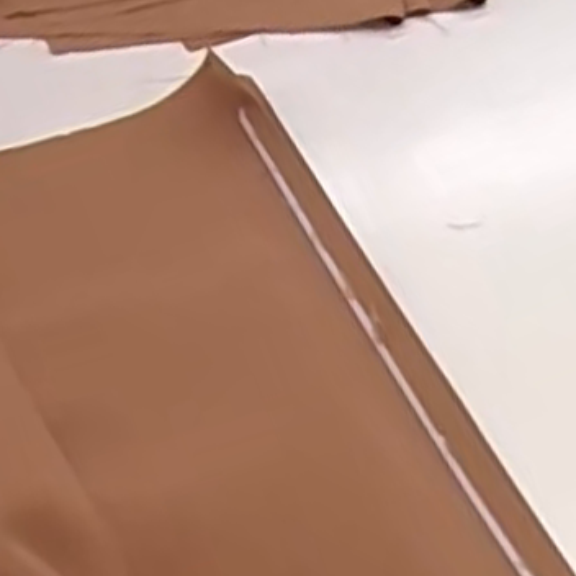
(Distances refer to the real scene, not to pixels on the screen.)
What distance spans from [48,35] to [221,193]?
13.3 cm

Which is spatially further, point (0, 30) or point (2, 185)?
point (0, 30)

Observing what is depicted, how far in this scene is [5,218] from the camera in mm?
429

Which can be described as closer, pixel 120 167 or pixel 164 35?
pixel 120 167

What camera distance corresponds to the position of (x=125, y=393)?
373 mm

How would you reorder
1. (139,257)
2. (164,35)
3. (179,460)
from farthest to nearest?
(164,35)
(139,257)
(179,460)

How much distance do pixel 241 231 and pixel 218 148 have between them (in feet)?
0.152

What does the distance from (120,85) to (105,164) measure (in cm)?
5.0

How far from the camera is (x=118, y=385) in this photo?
1.232 feet

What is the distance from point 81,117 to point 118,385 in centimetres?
14.1

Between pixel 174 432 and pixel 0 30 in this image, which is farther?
pixel 0 30

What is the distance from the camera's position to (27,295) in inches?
15.72

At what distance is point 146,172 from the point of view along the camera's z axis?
448 millimetres

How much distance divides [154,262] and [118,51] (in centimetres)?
13.3

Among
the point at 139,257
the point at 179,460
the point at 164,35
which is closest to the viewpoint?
the point at 179,460

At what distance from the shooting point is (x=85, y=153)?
459mm

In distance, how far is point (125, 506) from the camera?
1.118 ft

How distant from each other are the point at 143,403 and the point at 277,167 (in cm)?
11.1

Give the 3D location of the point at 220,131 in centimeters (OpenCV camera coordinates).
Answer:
(-2.6, -5.9, 46.0)

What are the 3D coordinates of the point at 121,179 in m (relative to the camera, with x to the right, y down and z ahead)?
(-0.061, -0.040, 0.446)

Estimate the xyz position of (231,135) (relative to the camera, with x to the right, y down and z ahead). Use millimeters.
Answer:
(-21, -57, 457)

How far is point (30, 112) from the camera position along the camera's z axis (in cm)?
47.5

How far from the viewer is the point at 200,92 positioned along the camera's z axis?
18.50 inches
